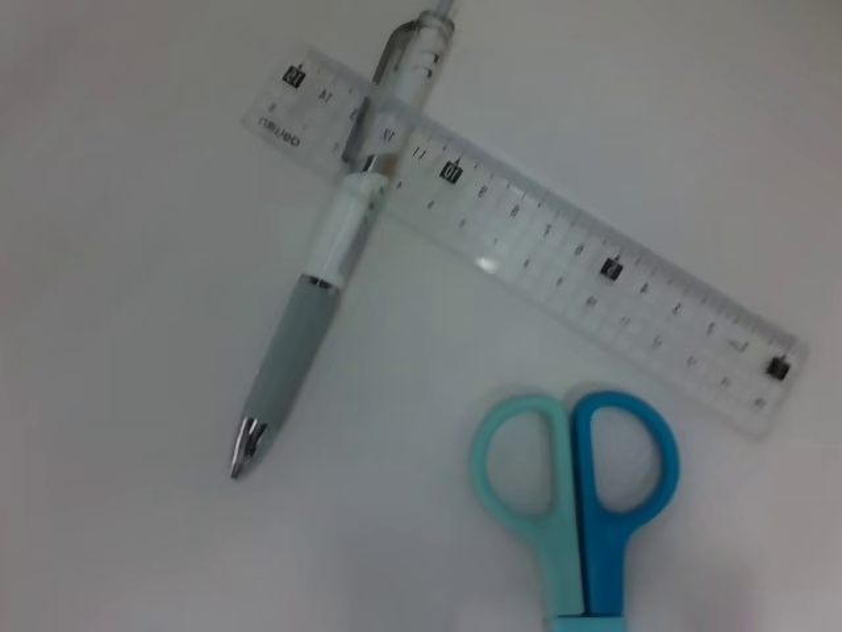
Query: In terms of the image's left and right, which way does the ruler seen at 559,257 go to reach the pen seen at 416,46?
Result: left
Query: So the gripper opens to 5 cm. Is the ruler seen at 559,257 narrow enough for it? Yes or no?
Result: yes
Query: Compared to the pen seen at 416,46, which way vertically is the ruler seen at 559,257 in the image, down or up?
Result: down
